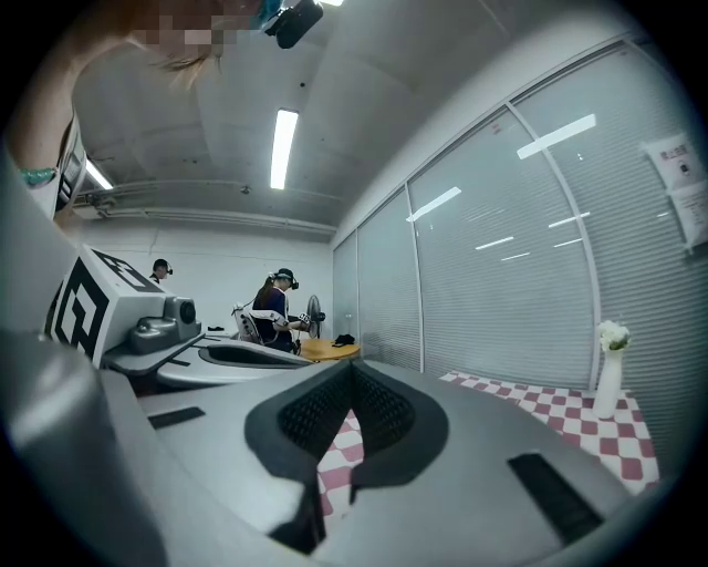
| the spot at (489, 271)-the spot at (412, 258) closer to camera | spot at (489, 271) |
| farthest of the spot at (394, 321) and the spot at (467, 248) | spot at (394, 321) |
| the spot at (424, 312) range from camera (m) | 1.24 |
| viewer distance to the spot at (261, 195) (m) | 2.88 |
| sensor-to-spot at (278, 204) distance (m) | 3.12 |
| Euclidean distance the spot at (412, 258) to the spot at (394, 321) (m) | 0.62 |
